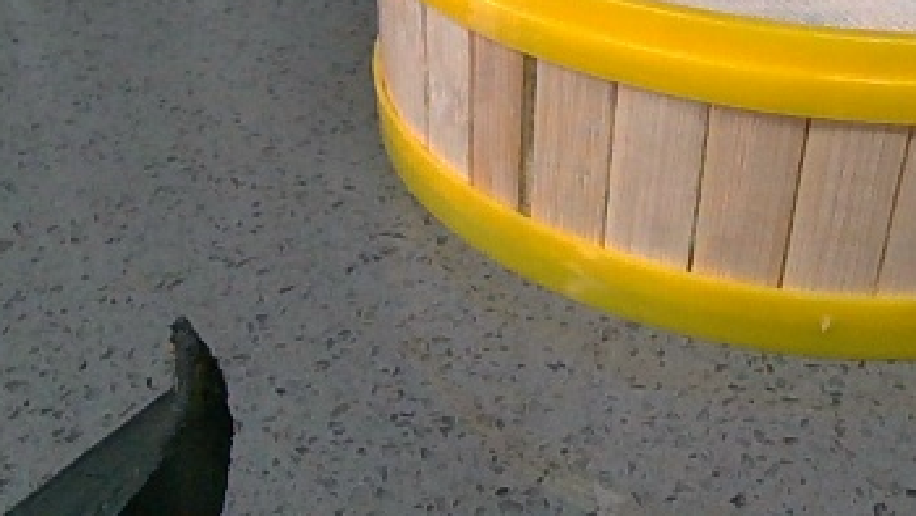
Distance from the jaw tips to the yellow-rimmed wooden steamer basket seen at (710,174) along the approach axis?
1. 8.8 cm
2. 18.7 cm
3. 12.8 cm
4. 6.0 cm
1
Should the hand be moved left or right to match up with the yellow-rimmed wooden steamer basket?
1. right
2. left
1
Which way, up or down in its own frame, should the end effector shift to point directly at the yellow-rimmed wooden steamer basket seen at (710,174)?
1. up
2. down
2
